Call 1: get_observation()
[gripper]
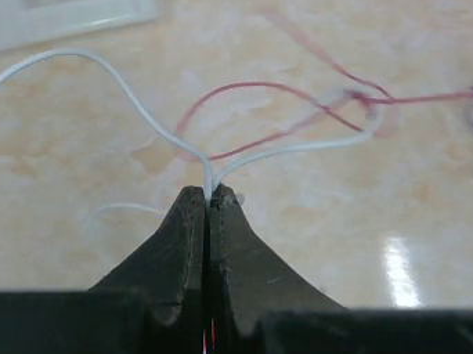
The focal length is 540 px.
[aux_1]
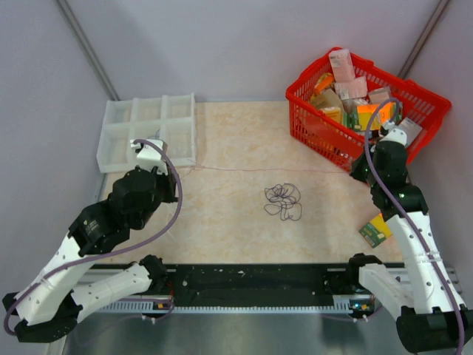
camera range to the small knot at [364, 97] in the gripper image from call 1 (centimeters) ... 48.9
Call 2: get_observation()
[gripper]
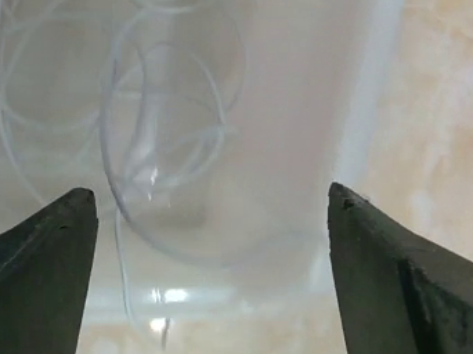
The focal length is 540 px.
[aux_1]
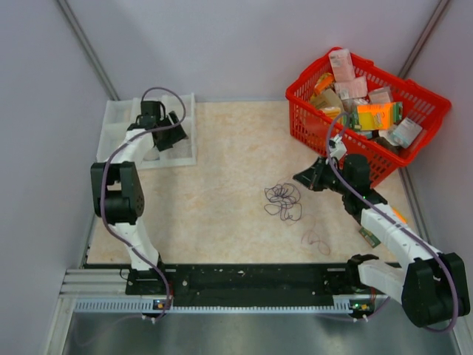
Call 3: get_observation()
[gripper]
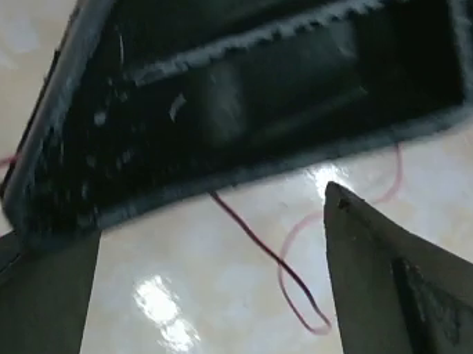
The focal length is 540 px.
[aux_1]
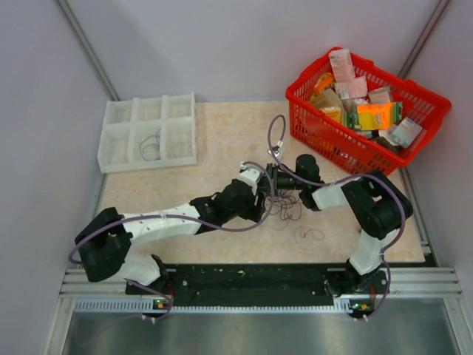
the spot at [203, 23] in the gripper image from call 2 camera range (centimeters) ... 21.0
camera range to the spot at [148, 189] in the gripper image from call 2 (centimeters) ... 22.5
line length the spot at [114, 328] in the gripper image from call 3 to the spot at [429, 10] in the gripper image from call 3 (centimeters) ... 19.1
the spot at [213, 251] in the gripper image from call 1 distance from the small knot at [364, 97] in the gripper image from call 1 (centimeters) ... 41.5
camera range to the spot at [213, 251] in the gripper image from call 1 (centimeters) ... 10.0
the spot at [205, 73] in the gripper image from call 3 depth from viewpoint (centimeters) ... 8.6
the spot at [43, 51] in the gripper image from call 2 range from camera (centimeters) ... 18.9
